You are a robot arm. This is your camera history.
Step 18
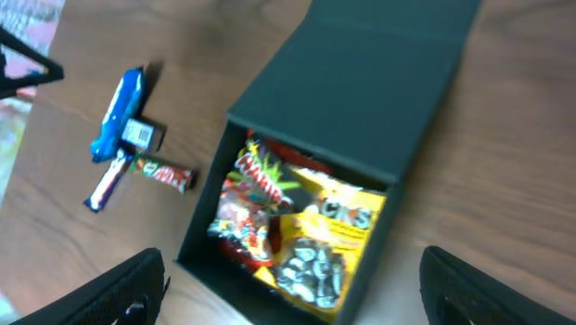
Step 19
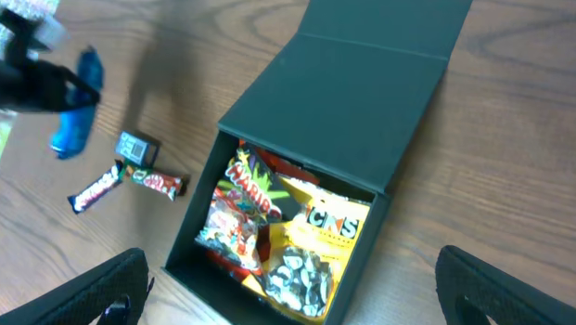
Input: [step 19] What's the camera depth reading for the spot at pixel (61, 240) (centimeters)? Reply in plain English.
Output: Measured from the camera, the spot at pixel (61, 240) is 57.1 centimetres away.
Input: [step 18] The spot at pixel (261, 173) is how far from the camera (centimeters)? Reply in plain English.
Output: The spot at pixel (261, 173) is at a depth of 35.3 centimetres.
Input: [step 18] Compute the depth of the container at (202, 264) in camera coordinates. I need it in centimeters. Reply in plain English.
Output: Looking through the camera, the container at (202, 264) is about 36.7 centimetres away.
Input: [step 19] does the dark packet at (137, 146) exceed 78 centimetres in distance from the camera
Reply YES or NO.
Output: NO
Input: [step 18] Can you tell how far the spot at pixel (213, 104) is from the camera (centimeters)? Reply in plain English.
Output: The photo places the spot at pixel (213, 104) at a depth of 46.4 centimetres.
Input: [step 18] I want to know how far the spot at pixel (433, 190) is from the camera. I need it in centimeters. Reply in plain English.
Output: The spot at pixel (433, 190) is at a depth of 30.9 centimetres.
